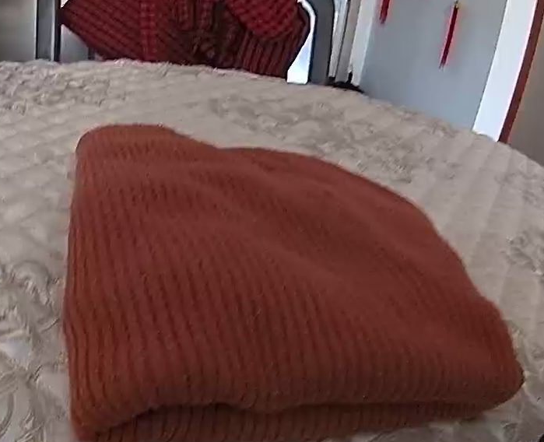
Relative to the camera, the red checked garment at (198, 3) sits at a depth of twenty-eight inches.
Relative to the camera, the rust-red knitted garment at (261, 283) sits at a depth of six inches.
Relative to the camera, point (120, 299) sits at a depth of five inches.
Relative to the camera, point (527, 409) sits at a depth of seven inches.
